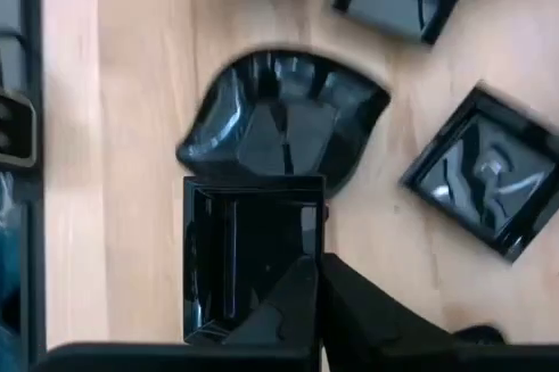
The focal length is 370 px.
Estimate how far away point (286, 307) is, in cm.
7.0
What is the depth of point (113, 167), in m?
0.232
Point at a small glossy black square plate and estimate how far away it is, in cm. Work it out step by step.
Position in the image: (496, 171)
Endpoints: (442, 127), (555, 209)
Span in pixels = √((555 - 442)² + (209 - 127)²) = 140 px
Physical span ≈ 6.2 cm
Depth = focal length · physical span / span in pixels = 370 · 6.2 / 140 = 16.4 cm
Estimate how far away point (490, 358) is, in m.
0.034
